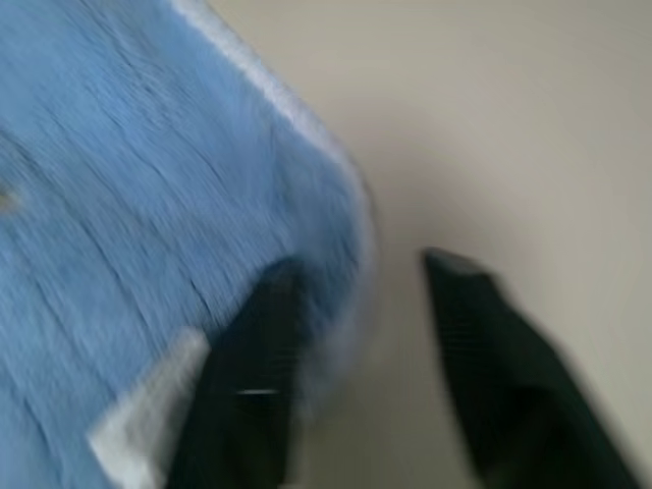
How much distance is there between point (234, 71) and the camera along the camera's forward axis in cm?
11.0

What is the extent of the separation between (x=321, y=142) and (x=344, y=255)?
1.28 inches

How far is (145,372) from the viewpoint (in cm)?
8.1

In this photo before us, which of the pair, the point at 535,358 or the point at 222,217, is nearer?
the point at 535,358

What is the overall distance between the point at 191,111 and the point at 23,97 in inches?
1.69

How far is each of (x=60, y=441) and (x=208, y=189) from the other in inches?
2.42

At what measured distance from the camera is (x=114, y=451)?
0.206 ft

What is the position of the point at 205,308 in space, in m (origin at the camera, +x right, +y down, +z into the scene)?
(-0.026, 0.014, 0.089)

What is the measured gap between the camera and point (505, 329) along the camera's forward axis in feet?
0.219

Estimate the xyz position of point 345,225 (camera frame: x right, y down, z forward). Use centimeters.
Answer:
(0.6, -0.4, 9.8)

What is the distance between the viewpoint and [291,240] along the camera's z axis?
3.84 inches

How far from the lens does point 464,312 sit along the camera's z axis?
0.240 ft

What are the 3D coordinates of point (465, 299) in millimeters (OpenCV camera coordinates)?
(26, 10, 73)

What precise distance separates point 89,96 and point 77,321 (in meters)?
0.060

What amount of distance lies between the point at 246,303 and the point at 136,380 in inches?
1.16

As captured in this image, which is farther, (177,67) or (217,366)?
(177,67)

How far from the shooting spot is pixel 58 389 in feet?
0.262

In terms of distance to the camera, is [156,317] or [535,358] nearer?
[535,358]

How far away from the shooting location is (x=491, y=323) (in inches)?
2.66

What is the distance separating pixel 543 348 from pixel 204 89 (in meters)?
0.101

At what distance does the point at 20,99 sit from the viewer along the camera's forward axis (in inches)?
4.08
